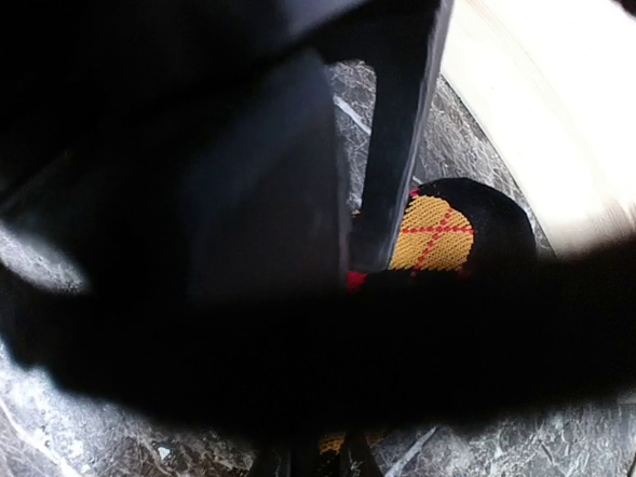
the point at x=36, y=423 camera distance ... 7 cm
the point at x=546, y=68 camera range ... 14 cm
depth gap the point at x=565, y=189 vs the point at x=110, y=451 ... 9 cm
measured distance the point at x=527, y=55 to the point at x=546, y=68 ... 1 cm
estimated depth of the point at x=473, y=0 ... 15 cm
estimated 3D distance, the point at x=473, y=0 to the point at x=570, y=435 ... 23 cm
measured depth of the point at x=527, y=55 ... 15 cm
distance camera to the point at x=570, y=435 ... 15 cm
